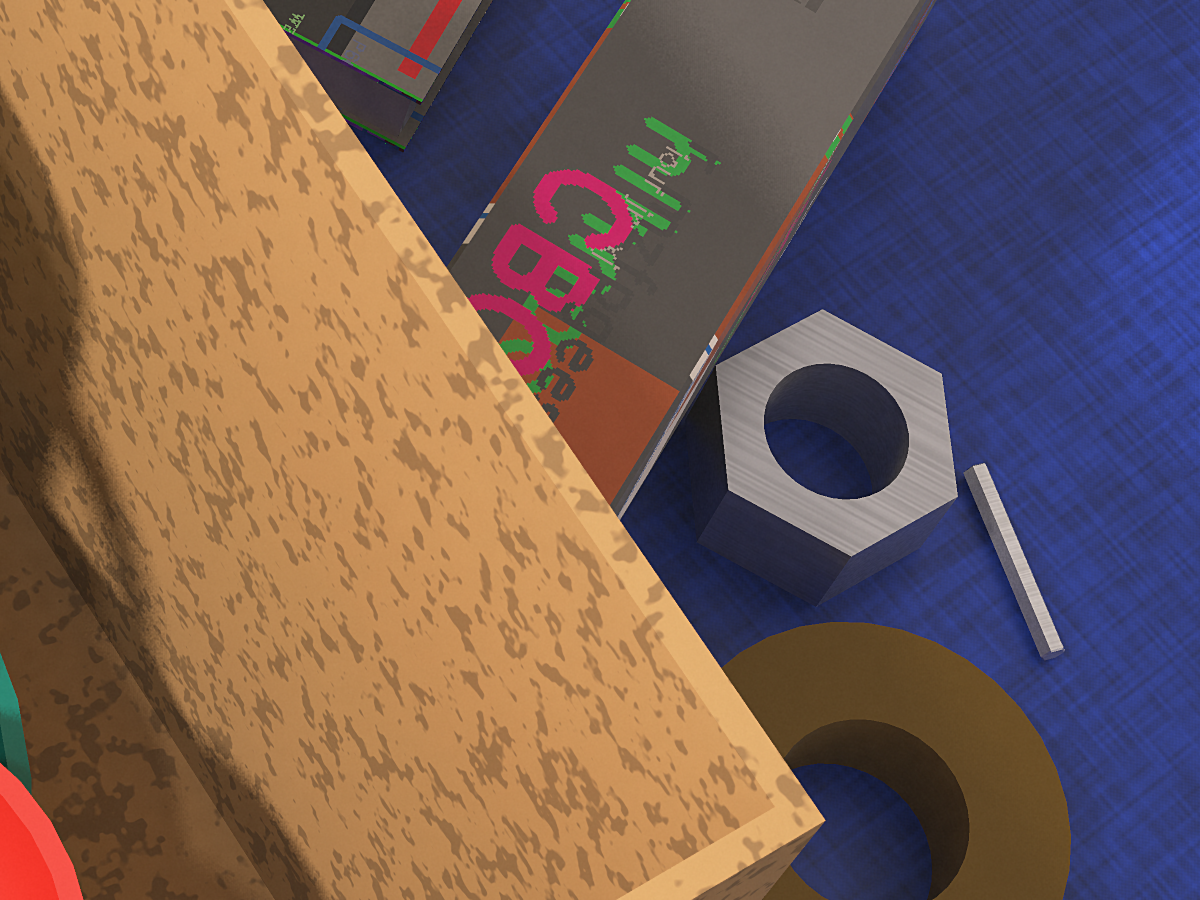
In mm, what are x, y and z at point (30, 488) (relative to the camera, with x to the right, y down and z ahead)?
(-88, 6, 583)

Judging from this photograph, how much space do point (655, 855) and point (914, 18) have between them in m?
0.177

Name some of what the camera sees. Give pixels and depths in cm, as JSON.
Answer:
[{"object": "nut", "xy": [840, 399], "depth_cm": 62.4}]

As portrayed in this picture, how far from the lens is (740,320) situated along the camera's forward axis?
0.623 meters

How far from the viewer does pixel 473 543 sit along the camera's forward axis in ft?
1.472

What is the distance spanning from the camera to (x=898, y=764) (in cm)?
59.9

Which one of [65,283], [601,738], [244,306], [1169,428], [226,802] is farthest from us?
[1169,428]

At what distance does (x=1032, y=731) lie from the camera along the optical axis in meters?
0.595

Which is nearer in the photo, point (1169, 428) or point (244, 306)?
point (244, 306)

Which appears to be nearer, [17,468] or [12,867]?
[12,867]

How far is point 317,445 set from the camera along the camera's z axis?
47.7cm

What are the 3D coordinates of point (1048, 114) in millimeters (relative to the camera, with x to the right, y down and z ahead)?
(80, -60, 672)

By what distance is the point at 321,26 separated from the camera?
625mm

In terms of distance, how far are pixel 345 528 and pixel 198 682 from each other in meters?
0.083

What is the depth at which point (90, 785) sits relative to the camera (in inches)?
22.51

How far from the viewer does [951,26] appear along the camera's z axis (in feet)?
2.216

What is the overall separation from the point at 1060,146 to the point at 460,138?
0.109 m

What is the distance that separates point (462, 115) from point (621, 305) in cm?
11.4
